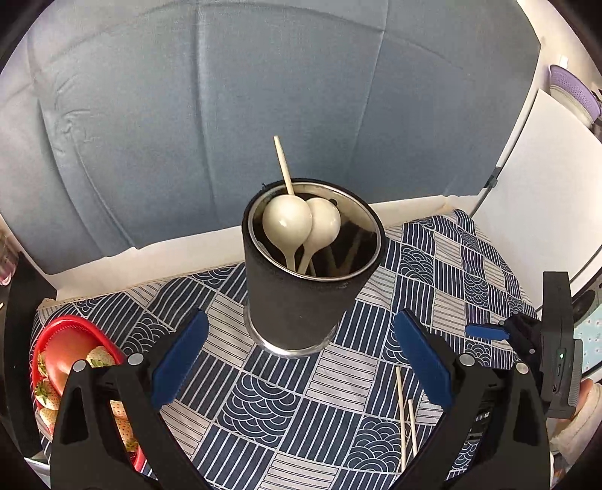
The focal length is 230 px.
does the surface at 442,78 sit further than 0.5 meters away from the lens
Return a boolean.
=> false
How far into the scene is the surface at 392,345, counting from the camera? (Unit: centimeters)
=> 26.8 centimeters
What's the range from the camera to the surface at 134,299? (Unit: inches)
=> 9.8 inches
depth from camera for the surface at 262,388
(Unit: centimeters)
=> 21.7 centimeters
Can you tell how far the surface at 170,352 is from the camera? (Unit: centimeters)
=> 7.4 centimeters
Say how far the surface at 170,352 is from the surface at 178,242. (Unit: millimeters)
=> 284 millimeters
